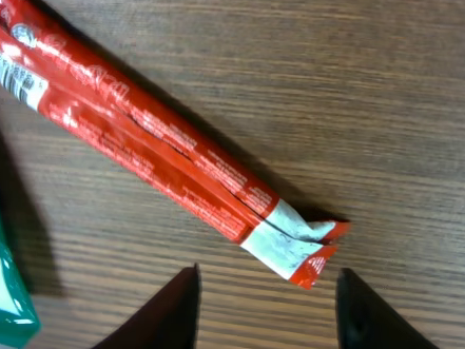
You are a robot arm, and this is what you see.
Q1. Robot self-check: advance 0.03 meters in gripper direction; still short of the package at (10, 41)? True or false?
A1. True

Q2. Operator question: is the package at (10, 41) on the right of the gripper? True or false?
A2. False

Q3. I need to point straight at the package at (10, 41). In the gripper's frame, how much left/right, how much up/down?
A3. 0.082 meters left, then 0.060 meters up

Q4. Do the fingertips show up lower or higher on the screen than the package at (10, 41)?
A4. Lower

